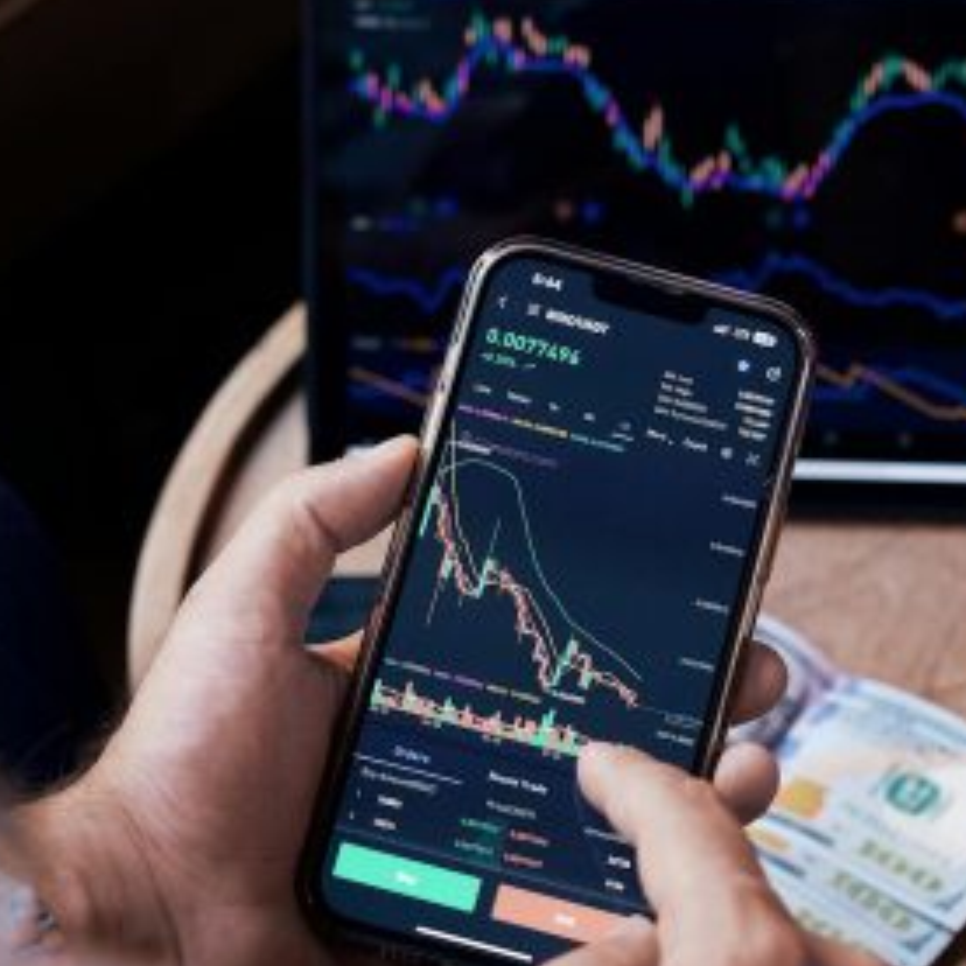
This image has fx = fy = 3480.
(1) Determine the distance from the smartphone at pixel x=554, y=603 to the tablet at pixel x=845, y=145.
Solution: ~15.8 cm
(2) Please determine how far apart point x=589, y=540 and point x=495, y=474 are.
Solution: ~2.6 cm
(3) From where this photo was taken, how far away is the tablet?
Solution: ~86.4 cm
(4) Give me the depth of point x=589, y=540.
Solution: ~77.5 cm
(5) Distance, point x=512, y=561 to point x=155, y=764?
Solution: ~9.0 cm
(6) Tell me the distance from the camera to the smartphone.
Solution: ~77.3 cm
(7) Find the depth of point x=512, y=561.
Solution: ~77.4 cm
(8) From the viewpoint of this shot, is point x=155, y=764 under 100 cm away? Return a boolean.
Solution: True
